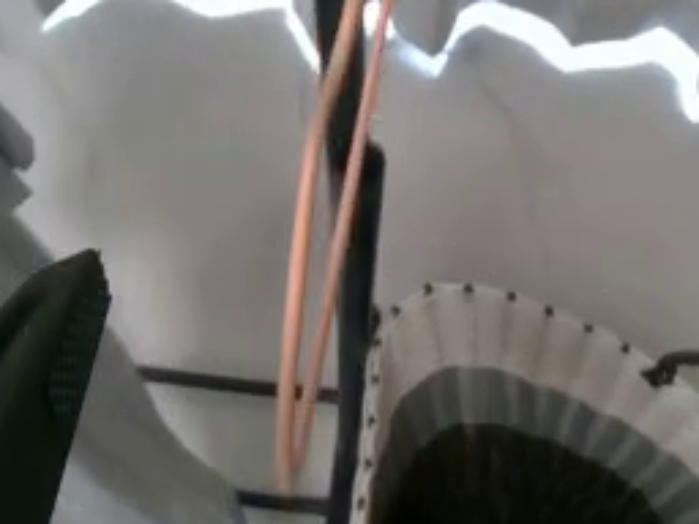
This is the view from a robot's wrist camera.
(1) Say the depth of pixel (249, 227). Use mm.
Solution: 1250
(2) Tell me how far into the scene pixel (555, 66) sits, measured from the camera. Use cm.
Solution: 135.0
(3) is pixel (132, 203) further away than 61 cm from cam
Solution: Yes
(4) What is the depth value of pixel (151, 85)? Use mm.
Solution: 1339
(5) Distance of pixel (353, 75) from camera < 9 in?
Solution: No
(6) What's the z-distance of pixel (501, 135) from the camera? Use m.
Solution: 1.313
